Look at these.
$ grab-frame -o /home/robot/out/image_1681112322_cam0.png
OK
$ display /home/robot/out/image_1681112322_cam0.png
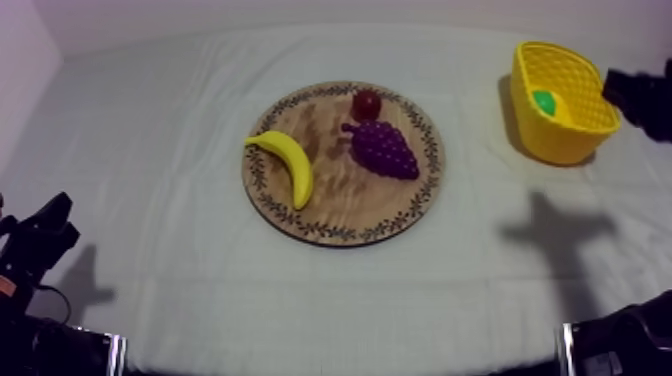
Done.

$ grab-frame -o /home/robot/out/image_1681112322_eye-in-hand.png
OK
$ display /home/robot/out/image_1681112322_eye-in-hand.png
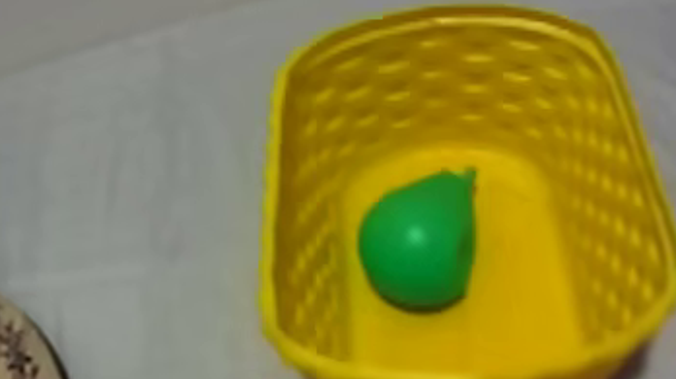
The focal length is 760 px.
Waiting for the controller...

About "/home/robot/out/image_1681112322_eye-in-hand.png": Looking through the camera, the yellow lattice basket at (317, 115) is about 41.8 centimetres away.
